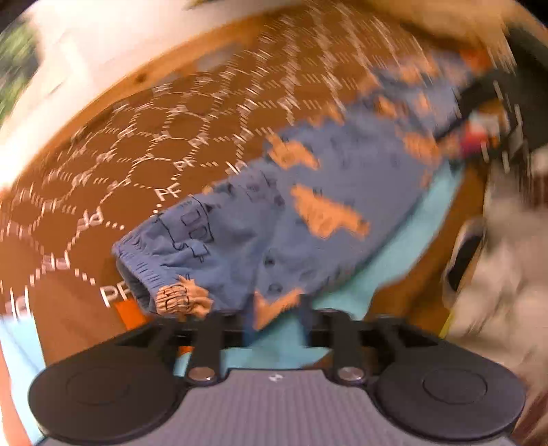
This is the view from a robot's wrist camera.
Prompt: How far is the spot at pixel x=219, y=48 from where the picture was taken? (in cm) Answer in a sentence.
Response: The photo places the spot at pixel x=219, y=48 at a depth of 49.1 centimeters.

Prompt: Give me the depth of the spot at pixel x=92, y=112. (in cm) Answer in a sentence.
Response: In camera coordinates, the spot at pixel x=92, y=112 has a depth of 37.1 centimeters.

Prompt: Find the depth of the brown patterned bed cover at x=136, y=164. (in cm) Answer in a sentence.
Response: The depth at the brown patterned bed cover at x=136, y=164 is 31.2 centimeters.

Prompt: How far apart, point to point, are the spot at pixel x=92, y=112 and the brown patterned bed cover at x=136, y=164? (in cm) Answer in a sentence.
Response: distance from the spot at pixel x=92, y=112 to the brown patterned bed cover at x=136, y=164 is roughly 24.1 centimeters

